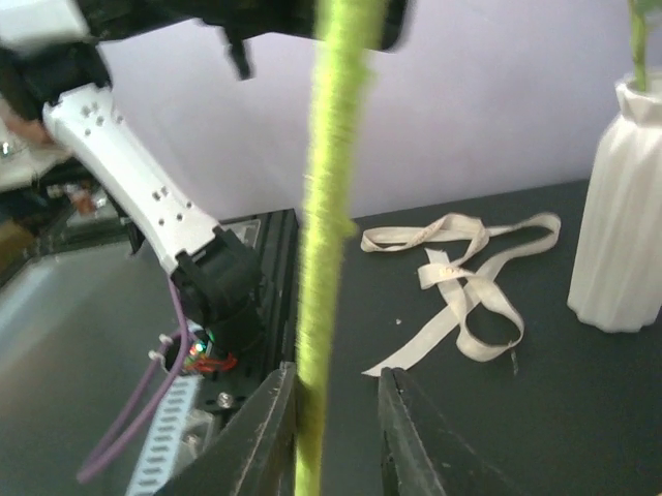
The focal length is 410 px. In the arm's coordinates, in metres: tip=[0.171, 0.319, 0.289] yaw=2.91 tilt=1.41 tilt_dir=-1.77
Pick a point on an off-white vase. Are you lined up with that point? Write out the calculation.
Off-white vase: at (614, 297)
Spot straight below the gripper: (338, 390)
Gap right in the picture ≈ 0.235 m
Gap up in the picture ≈ 0.237 m
Picture right, in the arm's axes = (cos(yaw), sin(yaw)) = (cos(2.91), sin(2.91)) = (-0.973, 0.230)
Picture up, in the arm's axes = (-sin(yaw), cos(yaw)) = (-0.230, -0.973)
Move = gap right × picture right + gap up × picture up = 0.235 × (-0.973, 0.230) + 0.237 × (-0.230, -0.973) = (-0.283, -0.177) m
New position = tip + move = (0.171, 0.319) + (-0.283, -0.177) = (-0.112, 0.142) m
Distance to move = √((-0.283)² + (-0.177)²) = 0.334 m
Lined up (within 0.02 m)? 0.334 ≥ 0.02, so no
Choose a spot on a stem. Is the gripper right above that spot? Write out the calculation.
Stem: at (637, 21)
Spot straight below the gripper: (338, 390)
Gap right in the picture ≈ 0.229 m
Gap up in the picture ≈ 0.290 m
Picture right, in the arm's axes = (cos(yaw), sin(yaw)) = (cos(2.91), sin(2.91)) = (-0.973, 0.230)
Picture up, in the arm's axes = (-sin(yaw), cos(yaw)) = (-0.230, -0.973)
Move = gap right × picture right + gap up × picture up = 0.229 × (-0.973, 0.230) + 0.290 × (-0.230, -0.973) = (-0.290, -0.229) m
New position = tip + move = (0.171, 0.319) + (-0.290, -0.229) = (-0.119, 0.090) m
Distance to move = √((-0.290)² + (-0.229)²) = 0.370 m
Lined up (within 0.02 m)? 0.370 ≥ 0.02, so no
